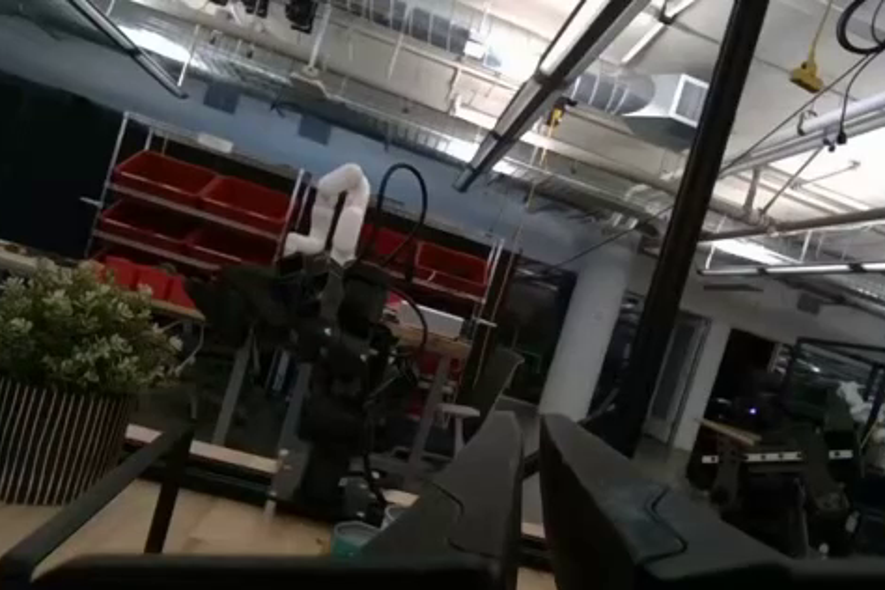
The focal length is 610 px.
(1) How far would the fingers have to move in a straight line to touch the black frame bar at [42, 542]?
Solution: I'd put it at 197 mm.
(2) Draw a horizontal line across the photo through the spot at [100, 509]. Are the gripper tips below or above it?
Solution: In the photo, the gripper tips are above the spot at [100, 509].
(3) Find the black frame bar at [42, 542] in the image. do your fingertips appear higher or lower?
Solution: In the image, the fingertips appear higher than the black frame bar at [42, 542].
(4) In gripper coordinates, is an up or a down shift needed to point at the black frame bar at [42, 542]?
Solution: Go down.
